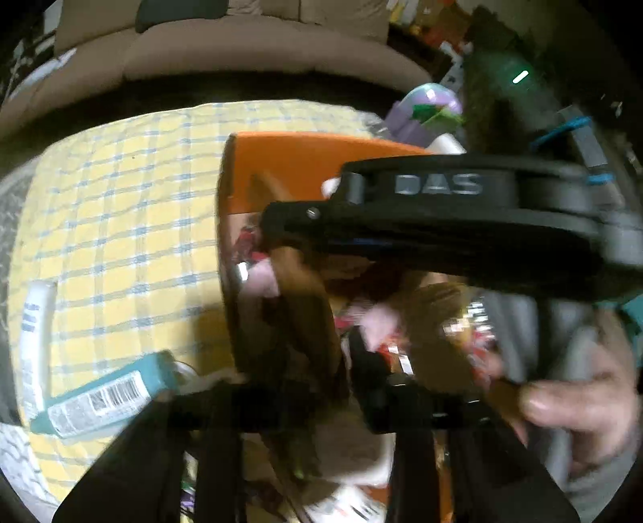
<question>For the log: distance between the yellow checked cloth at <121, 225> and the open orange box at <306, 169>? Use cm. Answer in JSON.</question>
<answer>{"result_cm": 18.7}</answer>
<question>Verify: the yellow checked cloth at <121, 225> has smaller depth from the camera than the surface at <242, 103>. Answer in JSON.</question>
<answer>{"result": true}</answer>
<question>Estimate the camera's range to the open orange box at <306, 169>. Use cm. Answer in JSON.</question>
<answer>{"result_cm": 19.6}</answer>
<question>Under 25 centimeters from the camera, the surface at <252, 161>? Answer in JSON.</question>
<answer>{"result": true}</answer>
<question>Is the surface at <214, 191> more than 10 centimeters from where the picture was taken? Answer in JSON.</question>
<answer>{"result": true}</answer>
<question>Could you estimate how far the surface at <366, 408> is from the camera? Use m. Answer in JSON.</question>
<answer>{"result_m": 0.071}</answer>
